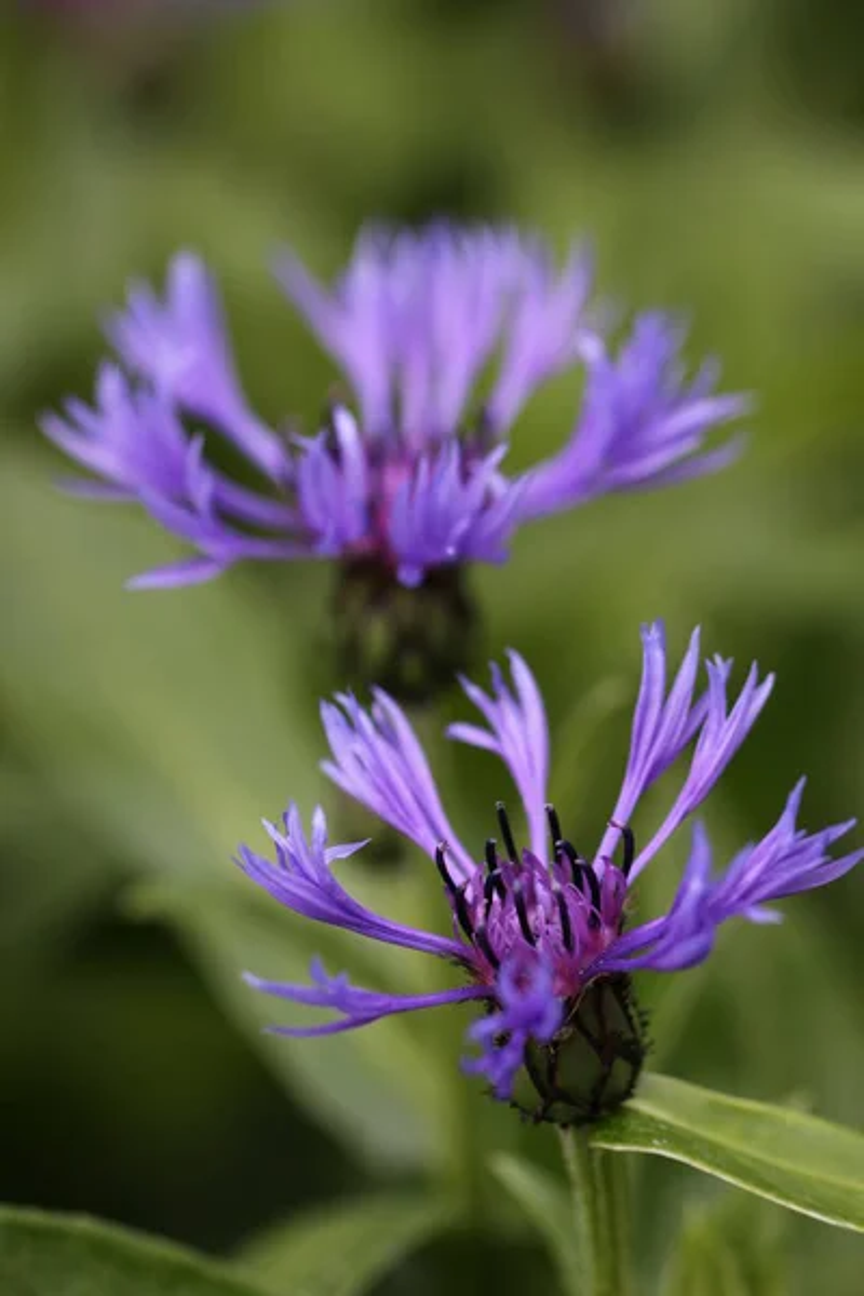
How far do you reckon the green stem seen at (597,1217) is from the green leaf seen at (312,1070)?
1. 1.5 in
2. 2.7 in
2
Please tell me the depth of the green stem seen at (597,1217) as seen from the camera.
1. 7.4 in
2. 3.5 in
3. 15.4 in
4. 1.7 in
1
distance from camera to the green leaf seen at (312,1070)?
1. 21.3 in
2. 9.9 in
2
